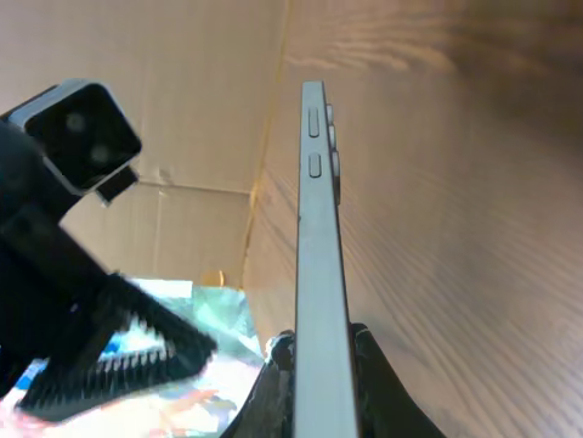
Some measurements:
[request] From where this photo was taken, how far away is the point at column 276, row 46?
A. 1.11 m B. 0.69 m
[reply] B. 0.69 m
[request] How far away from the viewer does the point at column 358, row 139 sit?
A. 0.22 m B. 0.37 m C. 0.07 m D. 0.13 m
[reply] B. 0.37 m
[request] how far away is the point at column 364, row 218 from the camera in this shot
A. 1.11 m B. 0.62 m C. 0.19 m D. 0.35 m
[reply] D. 0.35 m
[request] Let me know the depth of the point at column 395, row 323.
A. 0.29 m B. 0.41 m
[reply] A. 0.29 m
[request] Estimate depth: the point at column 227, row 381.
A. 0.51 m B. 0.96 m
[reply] B. 0.96 m
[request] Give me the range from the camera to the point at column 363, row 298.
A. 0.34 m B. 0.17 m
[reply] A. 0.34 m
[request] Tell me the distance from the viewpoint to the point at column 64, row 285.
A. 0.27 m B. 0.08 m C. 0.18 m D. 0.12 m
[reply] C. 0.18 m
